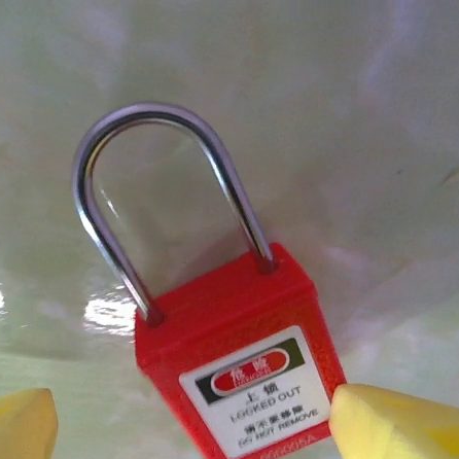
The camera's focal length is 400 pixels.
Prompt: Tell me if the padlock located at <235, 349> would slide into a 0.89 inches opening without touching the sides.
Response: No.

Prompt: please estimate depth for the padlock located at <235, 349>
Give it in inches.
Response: 3.3

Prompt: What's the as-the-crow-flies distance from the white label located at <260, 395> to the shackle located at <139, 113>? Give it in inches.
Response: 2.6

